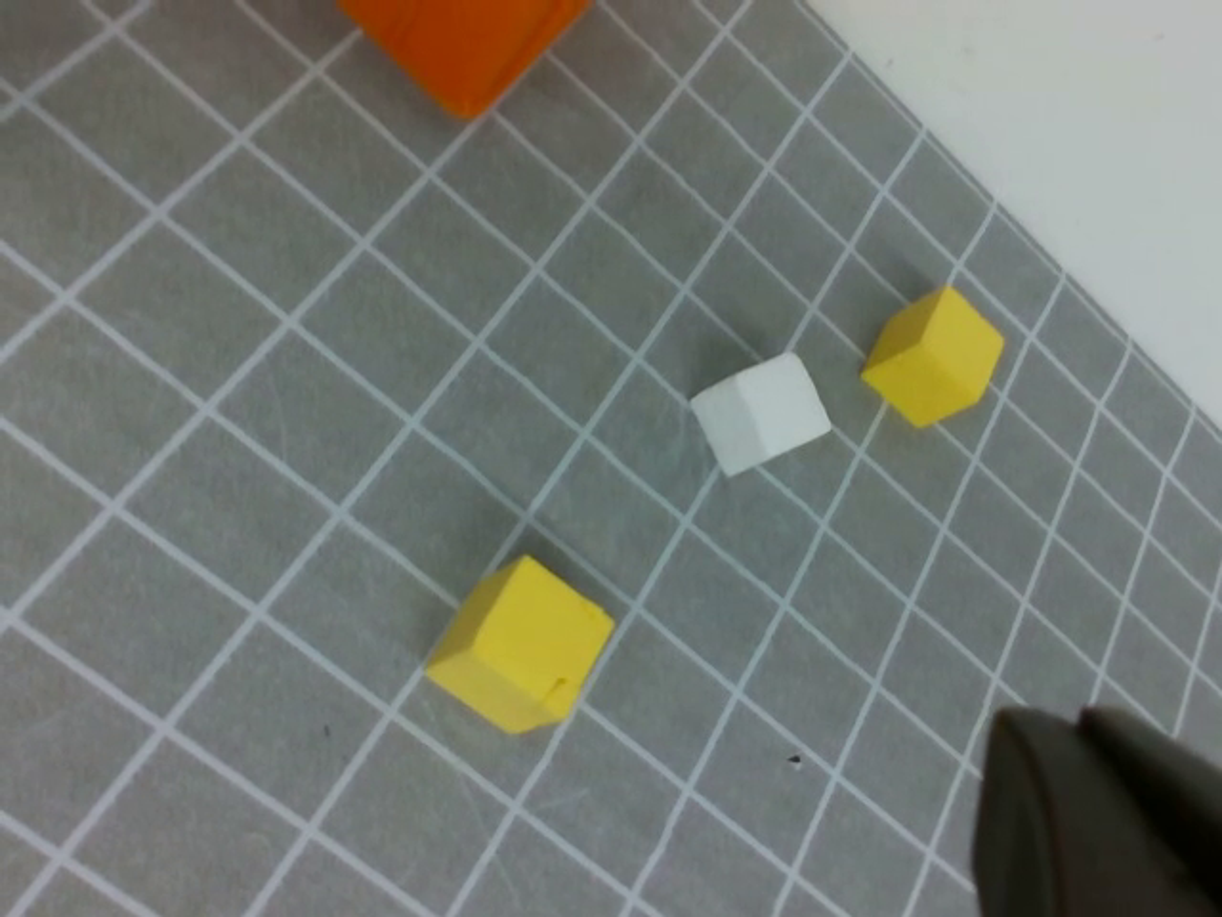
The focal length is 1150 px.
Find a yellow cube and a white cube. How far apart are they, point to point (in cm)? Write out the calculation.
Yellow cube: at (524, 640), depth ≈ 32.8 cm
White cube: at (760, 411), depth ≈ 40.6 cm
Offset across the image ≈ 10.5 cm
Depth offset = 40.6 − 32.8 = 7.8 cm
Distance = √(offset across the image² + depth offset²) = √(10.5² + 7.8²) = 13.1 cm
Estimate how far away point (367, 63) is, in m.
0.40
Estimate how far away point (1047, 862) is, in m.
0.09
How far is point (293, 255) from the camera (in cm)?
36.6
